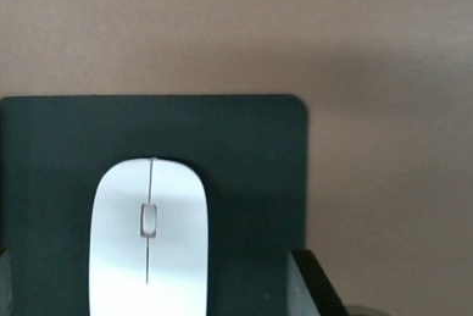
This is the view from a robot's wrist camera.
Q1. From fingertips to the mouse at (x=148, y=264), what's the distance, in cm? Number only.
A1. 7.6

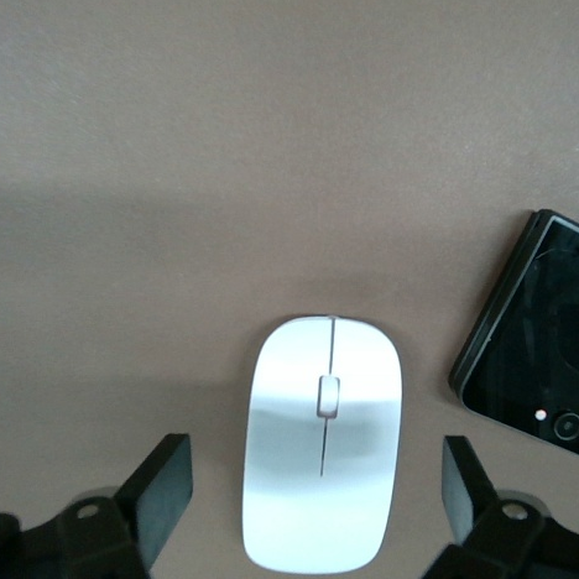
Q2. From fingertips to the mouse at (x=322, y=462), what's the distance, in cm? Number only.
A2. 1.3

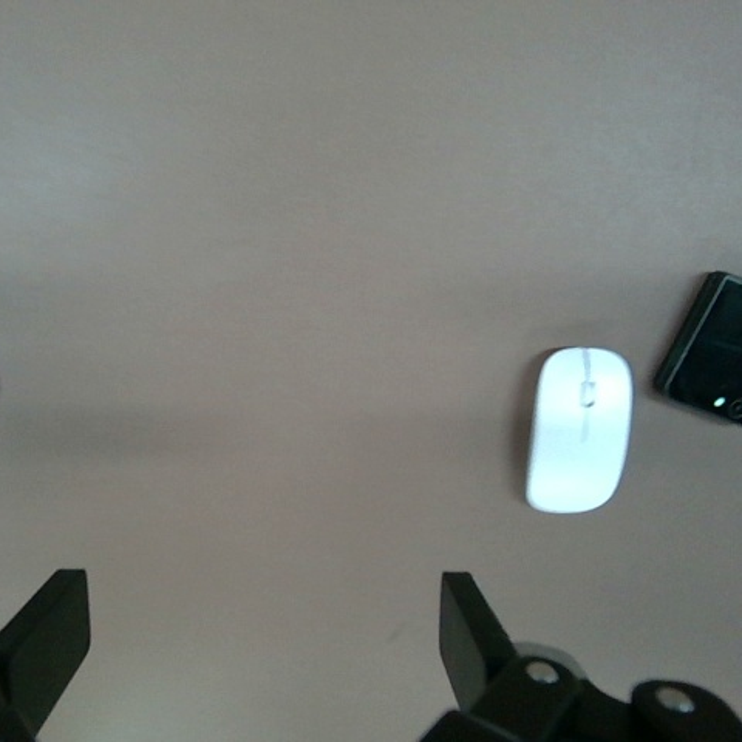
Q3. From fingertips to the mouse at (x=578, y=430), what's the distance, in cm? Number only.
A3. 28.1

